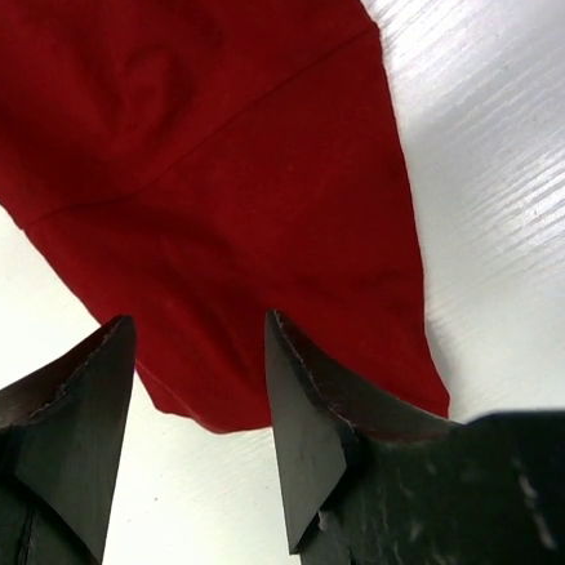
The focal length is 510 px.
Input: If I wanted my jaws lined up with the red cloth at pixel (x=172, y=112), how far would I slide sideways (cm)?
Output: left 1.4 centimetres
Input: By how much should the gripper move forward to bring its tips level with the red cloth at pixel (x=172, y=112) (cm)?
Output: roughly 11.0 centimetres
